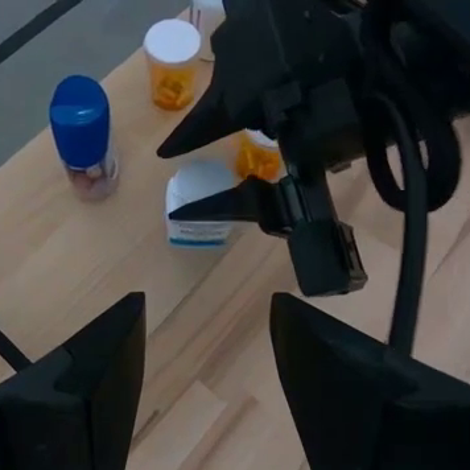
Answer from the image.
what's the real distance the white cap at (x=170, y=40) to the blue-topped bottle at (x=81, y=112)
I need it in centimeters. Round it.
approximately 11cm
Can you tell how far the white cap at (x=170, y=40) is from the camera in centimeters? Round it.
approximately 34cm
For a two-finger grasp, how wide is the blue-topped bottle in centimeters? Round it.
approximately 4cm
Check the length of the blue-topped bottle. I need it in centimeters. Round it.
approximately 10cm
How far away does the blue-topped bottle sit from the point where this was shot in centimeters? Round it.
approximately 29cm
